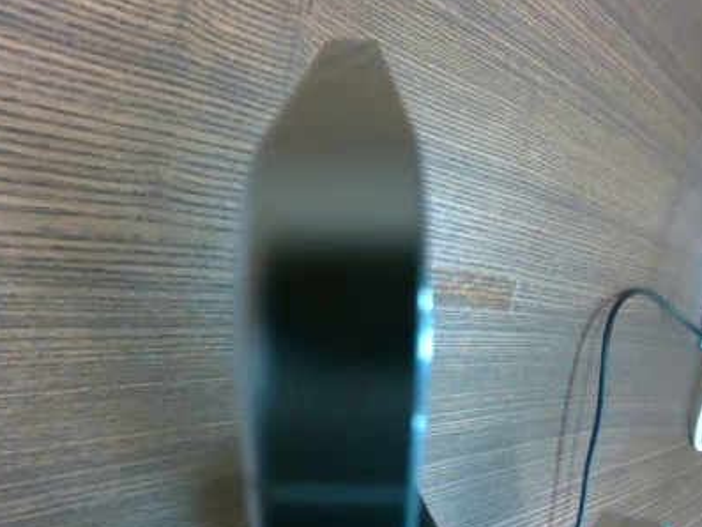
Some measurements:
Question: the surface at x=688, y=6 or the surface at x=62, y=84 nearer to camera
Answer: the surface at x=62, y=84

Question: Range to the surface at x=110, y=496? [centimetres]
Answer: 16.1 centimetres

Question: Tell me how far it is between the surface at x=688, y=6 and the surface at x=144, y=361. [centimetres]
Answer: 38.9 centimetres

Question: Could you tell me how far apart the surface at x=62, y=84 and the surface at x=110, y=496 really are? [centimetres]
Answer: 11.2 centimetres

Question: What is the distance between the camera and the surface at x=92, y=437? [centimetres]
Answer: 15.5 centimetres

